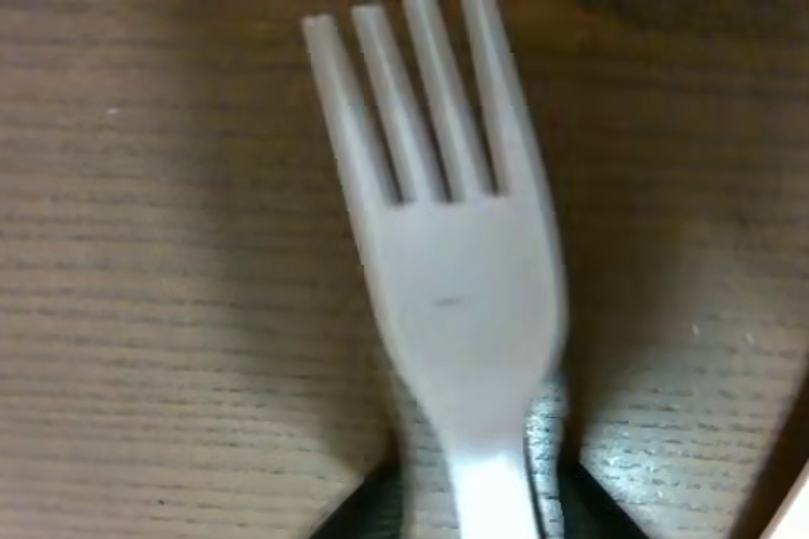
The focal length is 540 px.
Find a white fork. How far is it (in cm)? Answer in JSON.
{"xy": [457, 242], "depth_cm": 7.2}
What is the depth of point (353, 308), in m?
0.080
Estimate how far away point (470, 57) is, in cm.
6.3
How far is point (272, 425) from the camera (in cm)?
9.0
